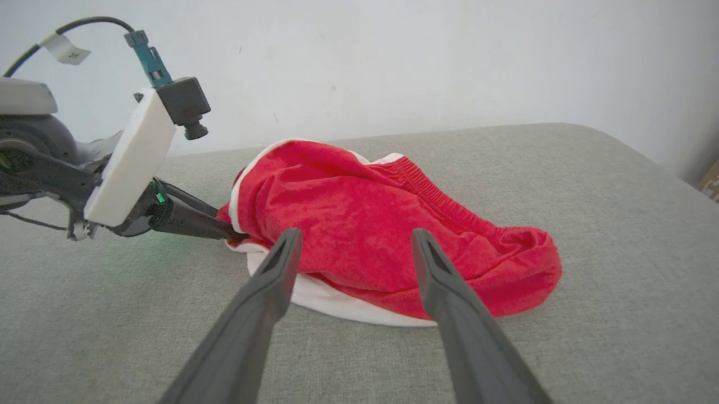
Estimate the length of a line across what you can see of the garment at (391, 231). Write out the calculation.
Physical span ≈ 13.6 cm
Edges: (378, 323), (402, 155)
Span in pixels = √((402 - 378)² + (323 - 155)²) = 170 px
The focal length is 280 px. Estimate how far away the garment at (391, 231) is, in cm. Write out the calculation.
Depth = focal length × physical span / span in pixels = 280 × 13.6 / 170 = 22.4 cm
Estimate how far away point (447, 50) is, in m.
0.49
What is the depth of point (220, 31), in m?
0.46
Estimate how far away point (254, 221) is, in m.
0.21
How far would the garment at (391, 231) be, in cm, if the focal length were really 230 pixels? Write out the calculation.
Depth = focal length × physical span / span in pixels = 230 × 13.6 / 170 = 18.4 cm
